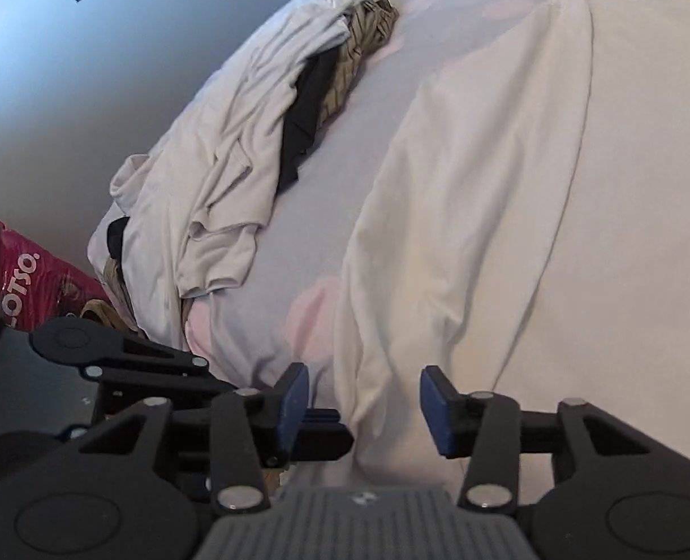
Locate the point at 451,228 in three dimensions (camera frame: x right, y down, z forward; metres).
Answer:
(0.055, -0.027, 0.215)

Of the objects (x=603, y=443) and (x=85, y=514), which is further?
(x=603, y=443)

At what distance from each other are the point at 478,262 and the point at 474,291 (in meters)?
0.015

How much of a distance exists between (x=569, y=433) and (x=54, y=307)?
1227mm

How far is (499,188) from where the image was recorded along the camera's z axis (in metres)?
0.208

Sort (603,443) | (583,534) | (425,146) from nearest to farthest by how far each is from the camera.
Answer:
(583,534) < (603,443) < (425,146)

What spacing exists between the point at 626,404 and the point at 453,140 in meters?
0.177

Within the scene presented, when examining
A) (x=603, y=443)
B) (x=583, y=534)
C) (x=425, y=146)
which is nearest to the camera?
(x=583, y=534)

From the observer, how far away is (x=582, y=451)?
0.056m

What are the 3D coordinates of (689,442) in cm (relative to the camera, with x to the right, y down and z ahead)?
(13.8, 6.7, 11.8)

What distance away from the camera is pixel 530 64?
0.771ft

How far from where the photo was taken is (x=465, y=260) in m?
0.201

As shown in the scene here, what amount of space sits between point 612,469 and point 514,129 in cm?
21.7

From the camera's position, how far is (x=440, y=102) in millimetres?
262

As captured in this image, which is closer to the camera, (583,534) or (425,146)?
(583,534)

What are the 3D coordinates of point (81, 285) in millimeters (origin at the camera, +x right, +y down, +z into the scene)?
(-773, 19, 1063)

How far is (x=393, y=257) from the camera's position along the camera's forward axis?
0.746 feet

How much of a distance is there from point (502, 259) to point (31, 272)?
1196mm

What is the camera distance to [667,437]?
12.3cm

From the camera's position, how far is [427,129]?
0.258 metres

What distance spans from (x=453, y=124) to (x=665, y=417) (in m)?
0.204

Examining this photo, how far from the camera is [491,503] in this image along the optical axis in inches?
1.88
